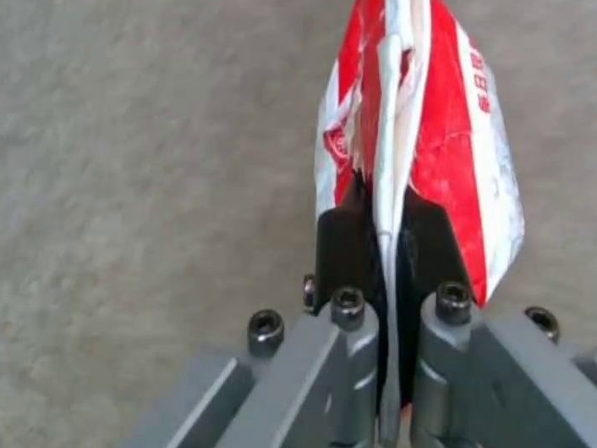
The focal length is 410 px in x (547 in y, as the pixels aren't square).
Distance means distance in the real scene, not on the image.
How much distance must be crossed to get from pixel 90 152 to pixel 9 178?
0.04 m

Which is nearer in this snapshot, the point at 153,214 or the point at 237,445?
the point at 237,445

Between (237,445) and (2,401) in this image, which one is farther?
(2,401)

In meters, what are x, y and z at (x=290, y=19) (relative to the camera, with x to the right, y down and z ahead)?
(-0.005, -0.102, 0.273)

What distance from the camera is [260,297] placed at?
21.3cm

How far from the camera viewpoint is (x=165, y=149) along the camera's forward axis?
244 millimetres

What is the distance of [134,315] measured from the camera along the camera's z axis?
213mm

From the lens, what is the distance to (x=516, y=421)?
0.229 ft

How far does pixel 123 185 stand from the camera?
23.7cm

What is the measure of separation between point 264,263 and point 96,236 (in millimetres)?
89

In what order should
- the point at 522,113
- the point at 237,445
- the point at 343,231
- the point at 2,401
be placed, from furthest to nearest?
the point at 522,113
the point at 2,401
the point at 343,231
the point at 237,445

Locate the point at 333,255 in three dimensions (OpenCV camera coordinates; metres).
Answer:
(0.009, 0.006, 0.107)

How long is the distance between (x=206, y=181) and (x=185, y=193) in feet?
0.04

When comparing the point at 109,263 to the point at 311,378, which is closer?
the point at 311,378

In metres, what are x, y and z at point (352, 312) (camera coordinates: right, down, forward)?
(0.012, 0.014, 0.090)

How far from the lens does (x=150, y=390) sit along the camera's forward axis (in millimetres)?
202

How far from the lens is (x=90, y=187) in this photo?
23.6 centimetres

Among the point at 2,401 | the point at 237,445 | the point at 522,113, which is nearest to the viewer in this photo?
the point at 237,445

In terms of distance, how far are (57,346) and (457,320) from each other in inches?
7.68

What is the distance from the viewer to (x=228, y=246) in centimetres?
22.4

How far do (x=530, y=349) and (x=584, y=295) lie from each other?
0.18m

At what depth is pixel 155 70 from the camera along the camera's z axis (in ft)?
0.86

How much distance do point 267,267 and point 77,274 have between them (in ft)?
0.32
